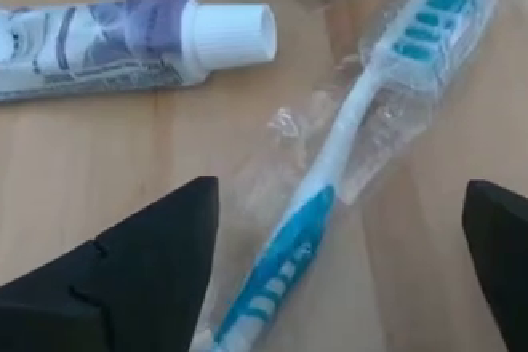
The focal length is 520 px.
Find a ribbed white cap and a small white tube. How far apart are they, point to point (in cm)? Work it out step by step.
Ribbed white cap: at (234, 26), depth ≈ 13.2 cm
Small white tube: at (144, 42), depth ≈ 13.1 cm
Offset across the image ≈ 2.3 cm
Depth offset = 13.2 - 13.1 = 0.1 cm
Total distance = √(offset across the image² + depth offset²) = √(2.3² + 0.1²) = 2.3 cm
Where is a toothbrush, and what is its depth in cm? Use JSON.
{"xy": [429, 40], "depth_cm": 13.0}
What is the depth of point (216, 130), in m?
0.138
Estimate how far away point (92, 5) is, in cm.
14.0
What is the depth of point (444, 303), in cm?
10.9
